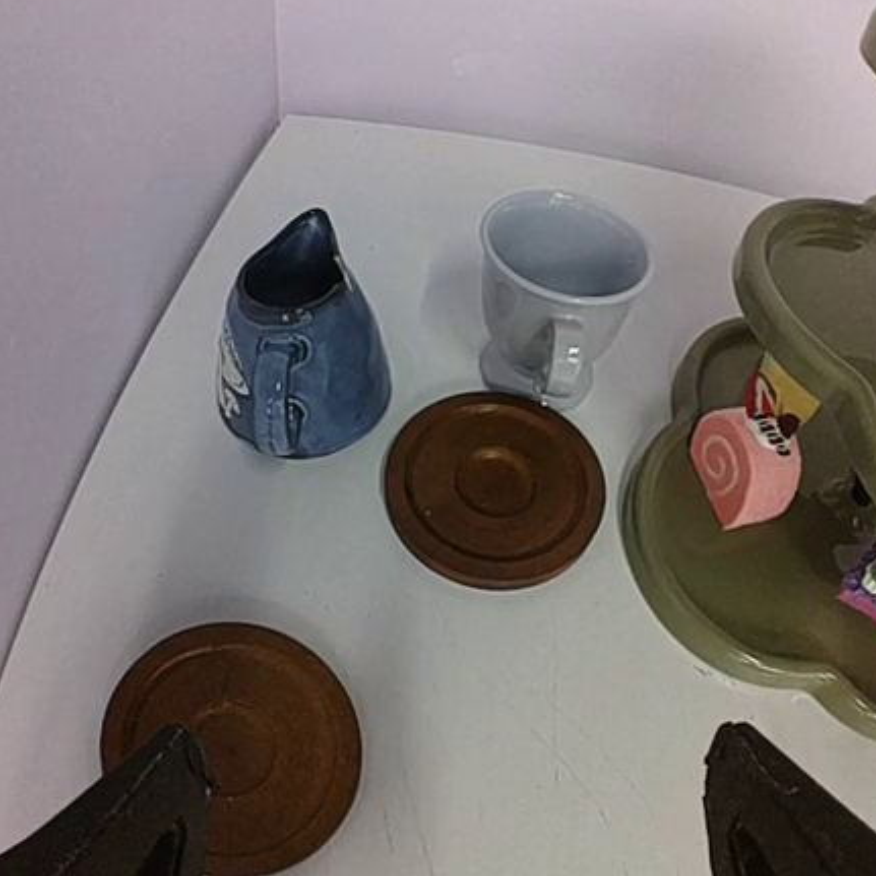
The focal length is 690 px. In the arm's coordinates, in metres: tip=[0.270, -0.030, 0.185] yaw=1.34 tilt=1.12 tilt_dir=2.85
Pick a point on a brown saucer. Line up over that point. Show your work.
Brown saucer: pixel (267, 706)
Going straight down, the gripper lands at: (403, 836)
Error right in the image ≈ -0.059 m
Error up in the image ≈ 0.050 m
Image right, in the arm's axes = (cos(yaw), sin(yaw)) = (cos(1.34), sin(1.34)) = (0.229, 0.973)
Image up, in the arm's axes = (-sin(yaw), cos(yaw)) = (-0.973, 0.229)
Move = error right * image right + error up * image up = -0.059 * (0.229, 0.973) + 0.050 * (-0.973, 0.229) = (-0.062, -0.046) m
New position = tip + move = (0.270, -0.030) + (-0.062, -0.046) = (0.208, -0.076) m
Length of the move = sqrt((-0.062)^2 + (-0.046)^2) = 0.077 m
Lined up already (within 0.02 m)? 0.077 >= 0.02, so no
